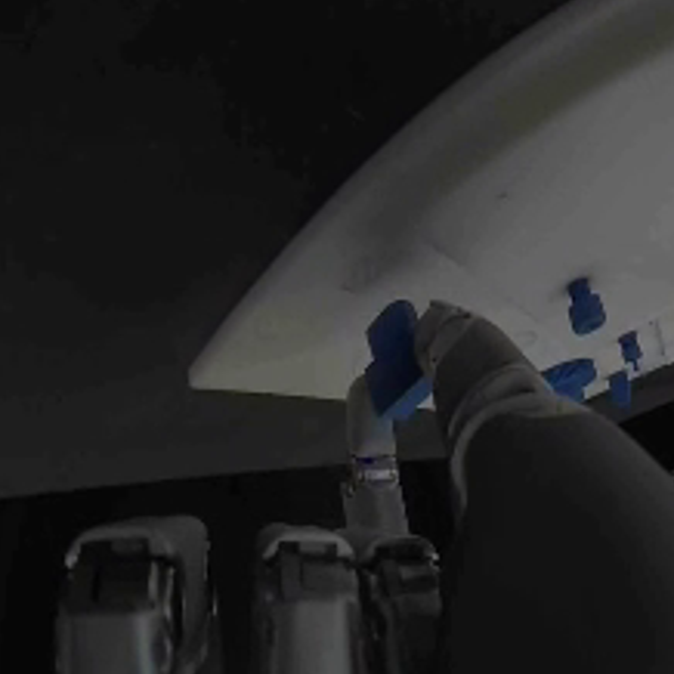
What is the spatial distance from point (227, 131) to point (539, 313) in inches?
4.76

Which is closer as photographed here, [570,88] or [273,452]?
[570,88]

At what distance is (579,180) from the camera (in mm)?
92

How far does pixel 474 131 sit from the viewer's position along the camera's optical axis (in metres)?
0.089

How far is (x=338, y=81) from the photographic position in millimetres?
92

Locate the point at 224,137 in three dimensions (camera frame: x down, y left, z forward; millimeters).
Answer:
(-38, 28, 98)

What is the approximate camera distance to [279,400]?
0.231 metres

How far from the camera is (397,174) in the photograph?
105mm

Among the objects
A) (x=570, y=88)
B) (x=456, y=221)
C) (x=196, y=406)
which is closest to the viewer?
(x=570, y=88)

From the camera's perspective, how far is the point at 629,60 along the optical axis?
67 mm

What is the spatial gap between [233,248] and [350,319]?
0.169ft

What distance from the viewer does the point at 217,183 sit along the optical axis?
0.358 ft

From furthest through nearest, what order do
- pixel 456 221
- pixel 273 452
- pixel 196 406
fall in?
pixel 273 452, pixel 196 406, pixel 456 221

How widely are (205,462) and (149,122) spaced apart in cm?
22.7

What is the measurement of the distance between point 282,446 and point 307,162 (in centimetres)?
21.7

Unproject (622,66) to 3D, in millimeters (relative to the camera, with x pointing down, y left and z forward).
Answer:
(-49, -52, 68)

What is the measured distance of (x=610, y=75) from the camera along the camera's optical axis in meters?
0.069

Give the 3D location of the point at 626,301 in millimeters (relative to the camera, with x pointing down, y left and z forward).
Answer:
(-19, -123, 153)

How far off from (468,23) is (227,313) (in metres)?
0.109

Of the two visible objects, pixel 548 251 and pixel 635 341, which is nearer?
pixel 548 251

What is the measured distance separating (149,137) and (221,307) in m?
0.065

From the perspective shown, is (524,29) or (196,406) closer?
(524,29)

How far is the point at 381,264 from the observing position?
0.136 meters
